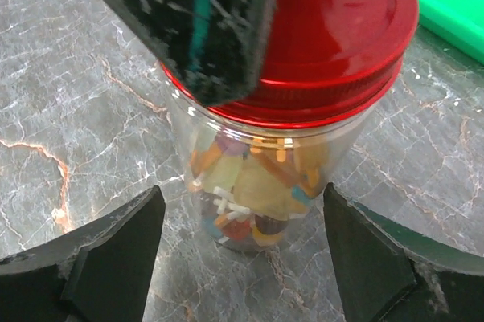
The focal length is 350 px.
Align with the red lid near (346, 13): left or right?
right

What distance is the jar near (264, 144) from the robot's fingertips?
7 cm

